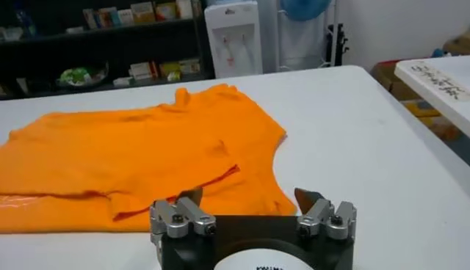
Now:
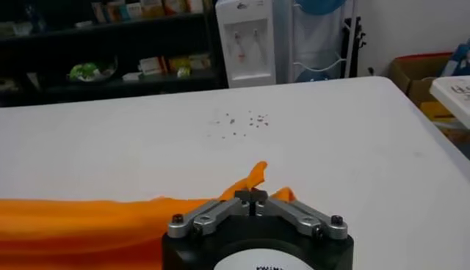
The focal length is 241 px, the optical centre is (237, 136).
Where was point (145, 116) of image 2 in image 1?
[133, 103]
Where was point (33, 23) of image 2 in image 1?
[23, 28]
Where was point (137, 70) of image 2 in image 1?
[128, 74]
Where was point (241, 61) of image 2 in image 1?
[230, 64]
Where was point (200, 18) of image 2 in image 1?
[190, 24]
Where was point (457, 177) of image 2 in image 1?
[413, 139]
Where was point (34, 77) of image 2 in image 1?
[23, 82]
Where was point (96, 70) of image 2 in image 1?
[87, 75]
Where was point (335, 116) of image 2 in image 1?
[311, 97]
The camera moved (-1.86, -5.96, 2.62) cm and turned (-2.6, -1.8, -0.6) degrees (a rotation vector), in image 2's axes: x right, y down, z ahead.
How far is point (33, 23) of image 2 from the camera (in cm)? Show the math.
In image 1: (23, 28)
Lens distortion: small
Without the rotation = (23, 28) rotated by (2.6, 1.8, 0.6) degrees = (33, 16)
Parallax in y = 16 - 23 = -7 px, too small to triangulate
Depth ≈ 156.9 cm
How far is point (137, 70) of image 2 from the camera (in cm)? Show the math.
In image 1: (128, 74)
Lens distortion: small
Without the rotation = (128, 74) rotated by (2.6, 1.8, 0.6) degrees = (136, 62)
Parallax in y = 62 - 70 = -8 px, too small to triangulate
Depth ≈ 188.3 cm
